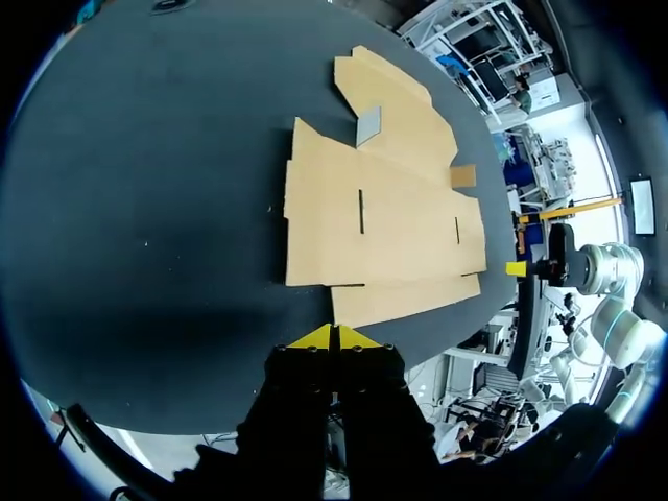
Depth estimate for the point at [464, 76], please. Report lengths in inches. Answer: It's roughly 40.1 in from the lens.
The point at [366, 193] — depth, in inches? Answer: The camera is 8.4 in from the point at [366, 193].
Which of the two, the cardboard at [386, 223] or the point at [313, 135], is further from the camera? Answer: The cardboard at [386, 223] is farther.
